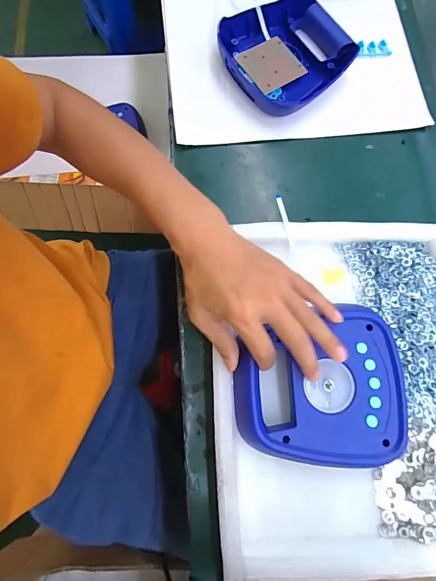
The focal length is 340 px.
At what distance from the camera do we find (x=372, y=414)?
0.362m

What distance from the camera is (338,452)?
35.5 cm

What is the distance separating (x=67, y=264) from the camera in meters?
0.517

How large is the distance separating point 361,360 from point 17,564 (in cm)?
69.5

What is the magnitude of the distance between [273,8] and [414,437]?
601 mm

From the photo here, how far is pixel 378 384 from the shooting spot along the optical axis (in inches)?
14.35

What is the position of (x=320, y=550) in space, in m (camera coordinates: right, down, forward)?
(0.101, 0.251, 0.367)

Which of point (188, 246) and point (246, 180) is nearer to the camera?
point (188, 246)

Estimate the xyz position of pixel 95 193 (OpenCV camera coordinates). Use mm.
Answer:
(-327, -264, 883)

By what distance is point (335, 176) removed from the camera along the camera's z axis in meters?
0.451

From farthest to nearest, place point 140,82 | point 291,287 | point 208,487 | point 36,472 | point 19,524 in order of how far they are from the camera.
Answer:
point 140,82 → point 19,524 → point 36,472 → point 208,487 → point 291,287

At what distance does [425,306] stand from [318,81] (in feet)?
1.122

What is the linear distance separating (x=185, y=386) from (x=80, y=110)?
34.1cm

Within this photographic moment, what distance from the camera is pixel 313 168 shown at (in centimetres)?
45.1

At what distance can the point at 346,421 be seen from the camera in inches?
14.22

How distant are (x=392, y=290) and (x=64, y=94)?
0.442 metres

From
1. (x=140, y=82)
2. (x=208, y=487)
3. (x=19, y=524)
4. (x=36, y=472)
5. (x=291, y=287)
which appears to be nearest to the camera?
(x=291, y=287)

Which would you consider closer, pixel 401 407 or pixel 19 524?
pixel 401 407

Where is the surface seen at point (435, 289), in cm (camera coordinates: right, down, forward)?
(25.9, -0.5, 40.0)

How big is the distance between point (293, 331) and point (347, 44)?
42.6 centimetres

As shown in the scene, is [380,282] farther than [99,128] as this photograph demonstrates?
Yes

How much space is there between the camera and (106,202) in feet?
2.946

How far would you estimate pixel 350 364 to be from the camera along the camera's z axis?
14.55 inches
